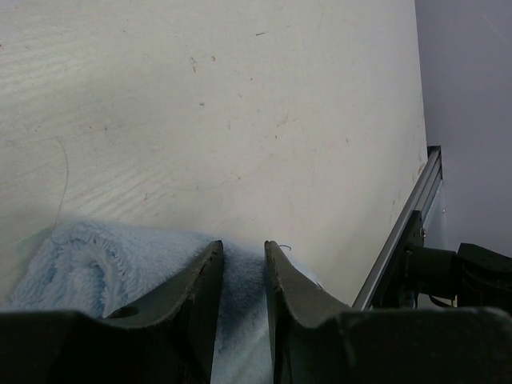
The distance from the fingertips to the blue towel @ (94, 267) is 2.5 inches.
